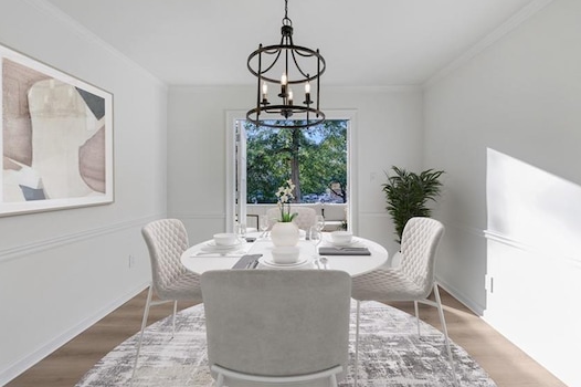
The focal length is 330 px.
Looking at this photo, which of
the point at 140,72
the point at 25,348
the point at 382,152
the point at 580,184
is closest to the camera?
the point at 580,184

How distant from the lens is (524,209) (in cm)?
227

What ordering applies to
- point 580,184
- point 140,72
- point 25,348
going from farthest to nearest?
point 140,72
point 25,348
point 580,184

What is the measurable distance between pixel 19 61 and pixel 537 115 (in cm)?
323

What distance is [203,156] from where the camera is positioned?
13.8 feet

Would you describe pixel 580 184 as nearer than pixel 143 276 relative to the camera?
Yes

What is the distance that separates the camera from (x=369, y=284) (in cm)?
205

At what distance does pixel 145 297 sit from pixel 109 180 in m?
1.24

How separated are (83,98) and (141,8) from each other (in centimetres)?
87

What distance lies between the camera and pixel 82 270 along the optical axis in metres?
2.68

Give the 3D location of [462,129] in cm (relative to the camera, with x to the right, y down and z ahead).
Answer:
(164, -61, 313)

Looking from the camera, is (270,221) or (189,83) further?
(189,83)

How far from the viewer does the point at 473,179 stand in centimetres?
293

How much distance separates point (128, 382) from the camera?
1.99 m

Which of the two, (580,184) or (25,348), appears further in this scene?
(25,348)

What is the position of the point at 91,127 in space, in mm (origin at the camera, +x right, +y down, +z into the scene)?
(-1593, -530, 2707)

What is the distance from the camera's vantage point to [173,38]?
108 inches

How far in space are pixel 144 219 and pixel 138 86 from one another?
140 cm

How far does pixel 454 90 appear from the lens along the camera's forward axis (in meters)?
3.28

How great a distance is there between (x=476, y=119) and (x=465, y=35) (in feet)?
2.32

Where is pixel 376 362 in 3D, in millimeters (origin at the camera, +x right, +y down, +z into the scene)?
(551, 1077, 2178)

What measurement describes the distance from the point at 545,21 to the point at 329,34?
56.3 inches

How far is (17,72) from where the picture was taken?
6.55 ft
